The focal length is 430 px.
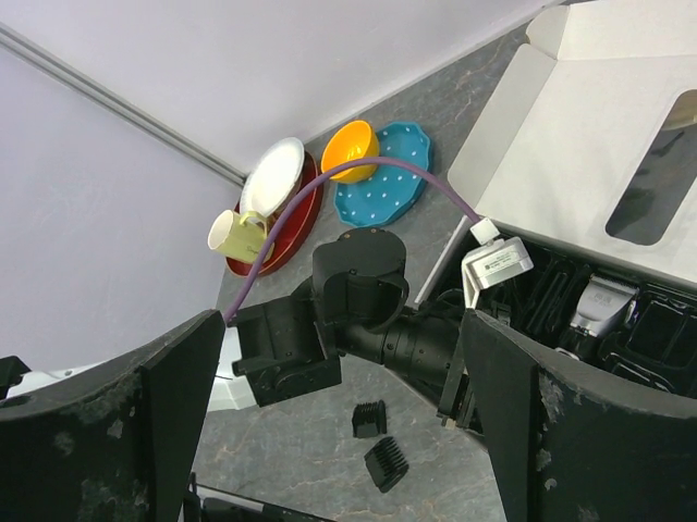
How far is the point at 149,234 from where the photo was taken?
0.945m

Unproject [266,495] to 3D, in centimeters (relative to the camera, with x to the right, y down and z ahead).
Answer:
(-11.9, 34.6, 62.6)

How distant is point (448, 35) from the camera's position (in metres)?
0.711

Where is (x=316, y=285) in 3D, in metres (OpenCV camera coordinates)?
(-0.023, 0.018, 0.326)

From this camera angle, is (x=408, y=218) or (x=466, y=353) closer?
(x=466, y=353)

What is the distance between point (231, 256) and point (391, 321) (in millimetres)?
543

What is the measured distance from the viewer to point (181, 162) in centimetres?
103.8

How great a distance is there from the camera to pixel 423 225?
62.2 centimetres

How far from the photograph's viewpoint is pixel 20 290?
75.1cm

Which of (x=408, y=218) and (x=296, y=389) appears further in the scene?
(x=408, y=218)

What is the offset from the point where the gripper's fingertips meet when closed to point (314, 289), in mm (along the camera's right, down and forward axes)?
(-24, 2, 195)

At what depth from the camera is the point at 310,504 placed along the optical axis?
0.566m

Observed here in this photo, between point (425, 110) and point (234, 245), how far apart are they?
416 mm

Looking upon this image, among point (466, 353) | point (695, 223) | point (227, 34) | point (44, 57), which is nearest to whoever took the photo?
point (466, 353)

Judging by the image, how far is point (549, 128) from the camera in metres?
0.466

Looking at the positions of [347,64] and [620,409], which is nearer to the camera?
[620,409]

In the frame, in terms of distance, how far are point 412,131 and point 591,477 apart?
0.672 m

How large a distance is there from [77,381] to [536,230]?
0.428 m

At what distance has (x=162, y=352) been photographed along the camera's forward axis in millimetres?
104

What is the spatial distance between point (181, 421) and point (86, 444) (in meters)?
0.042

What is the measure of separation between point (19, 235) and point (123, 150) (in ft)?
0.923

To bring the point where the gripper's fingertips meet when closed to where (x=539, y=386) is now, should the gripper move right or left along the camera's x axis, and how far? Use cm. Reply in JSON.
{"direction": "right", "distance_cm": 4.3}

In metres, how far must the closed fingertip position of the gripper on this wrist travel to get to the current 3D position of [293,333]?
0.209

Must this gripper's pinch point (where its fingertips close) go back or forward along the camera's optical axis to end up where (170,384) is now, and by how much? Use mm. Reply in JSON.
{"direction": "back", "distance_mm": 43}

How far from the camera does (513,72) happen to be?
47.1 centimetres

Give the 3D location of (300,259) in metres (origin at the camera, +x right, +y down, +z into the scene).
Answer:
(-0.087, -0.005, 0.798)

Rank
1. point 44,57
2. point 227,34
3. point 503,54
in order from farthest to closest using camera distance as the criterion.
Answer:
point 44,57, point 227,34, point 503,54
